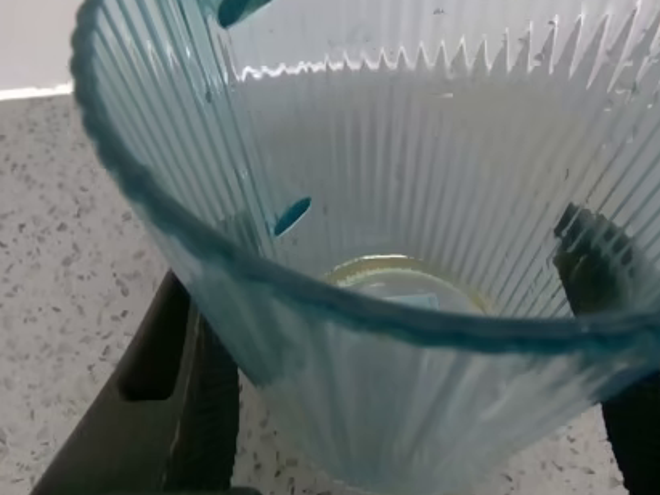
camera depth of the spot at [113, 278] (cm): 19.6
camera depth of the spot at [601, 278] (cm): 9.1
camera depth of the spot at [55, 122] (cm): 23.4
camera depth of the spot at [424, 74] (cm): 10.9
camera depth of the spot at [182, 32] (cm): 8.5
